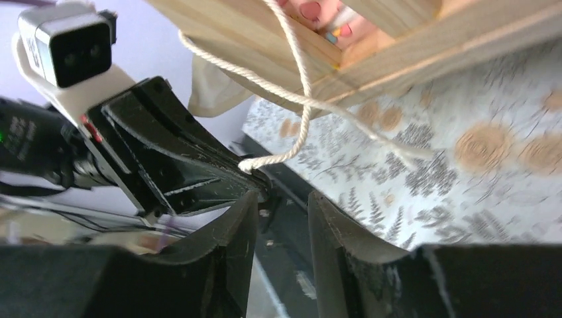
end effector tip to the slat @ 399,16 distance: 4.1 inches
